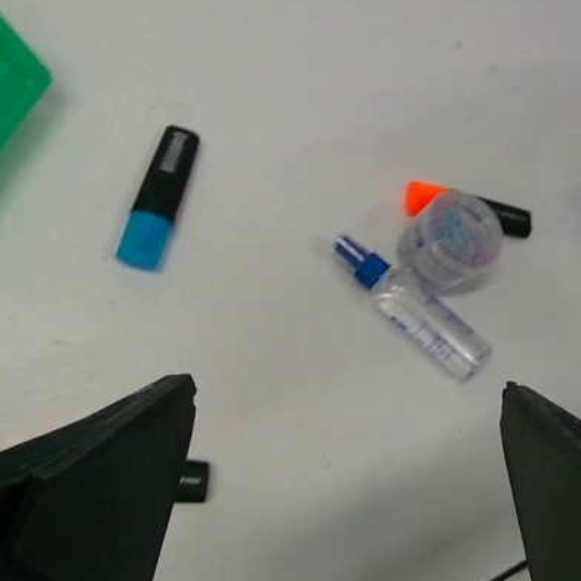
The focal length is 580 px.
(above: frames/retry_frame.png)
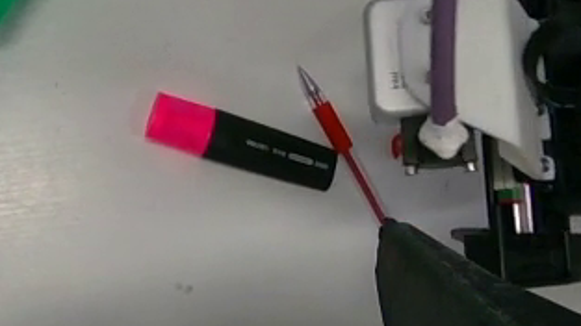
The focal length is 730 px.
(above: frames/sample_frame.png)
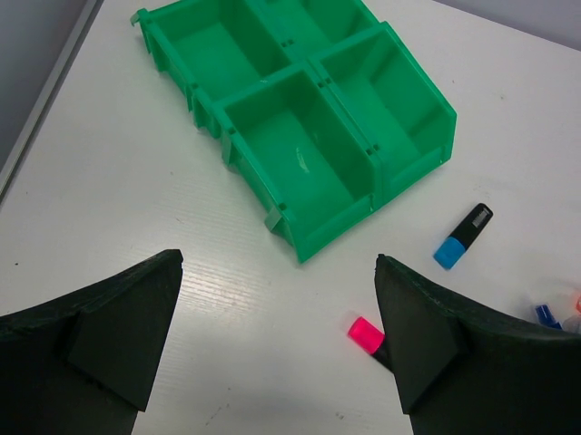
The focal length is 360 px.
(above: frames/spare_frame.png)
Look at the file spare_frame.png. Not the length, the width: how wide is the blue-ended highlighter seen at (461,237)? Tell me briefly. The blue-ended highlighter seen at (461,237) has a width of 0.026 meters.
